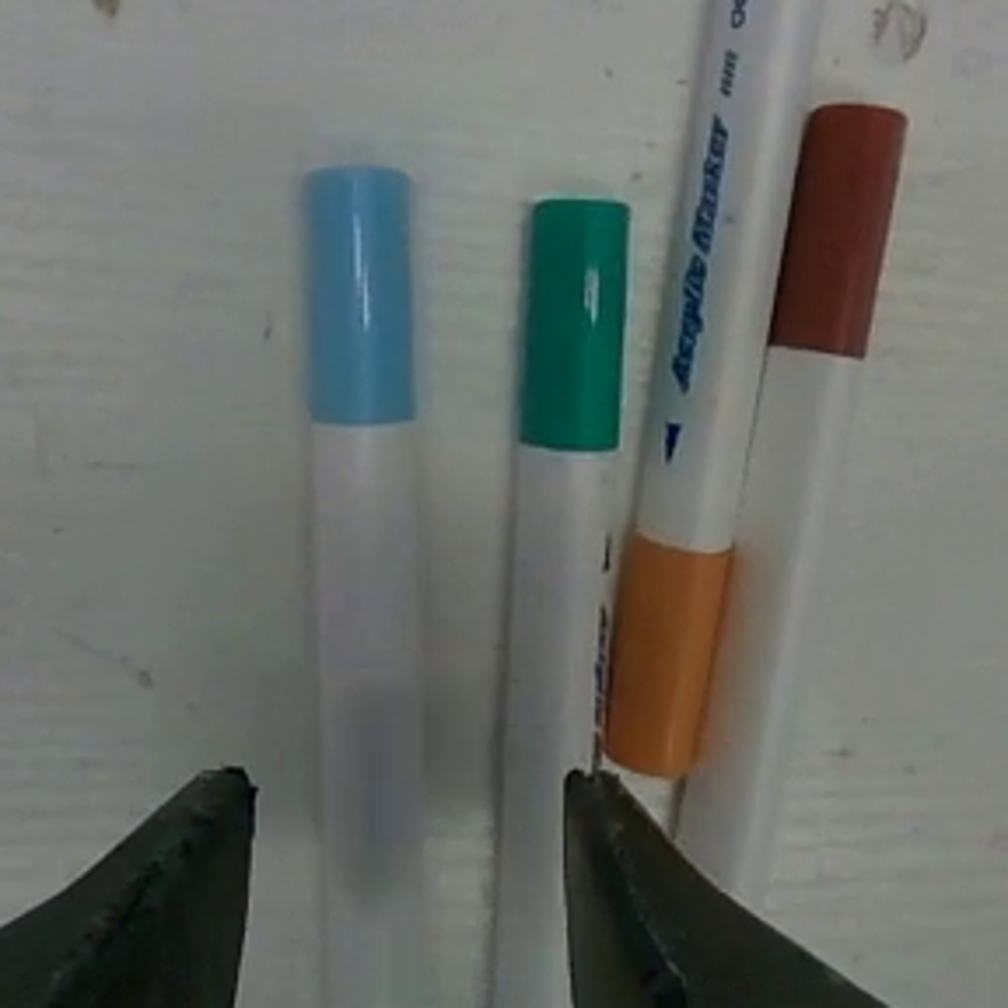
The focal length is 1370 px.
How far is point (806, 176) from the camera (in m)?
0.169
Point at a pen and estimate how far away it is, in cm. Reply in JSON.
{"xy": [575, 239], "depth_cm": 16.5}
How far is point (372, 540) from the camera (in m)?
0.171
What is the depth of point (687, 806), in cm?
18.6
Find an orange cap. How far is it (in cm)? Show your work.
Location: (670, 589)
Edge pixels: (639, 773), (678, 549)
Size in pixels = √((678 − 639)² + (773 − 549)²) = 227 px
Real size ≈ 3.0 cm
Distance = focal length × real size / size in pixels = 1370 × 3.0 / 227 = 18.1 cm
